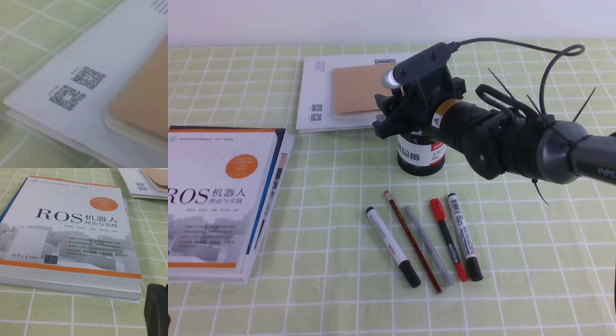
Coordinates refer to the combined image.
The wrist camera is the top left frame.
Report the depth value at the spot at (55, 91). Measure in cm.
Approximately 32cm.
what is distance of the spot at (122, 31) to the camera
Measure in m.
I'd estimate 0.37m.
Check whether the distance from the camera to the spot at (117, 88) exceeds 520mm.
nope
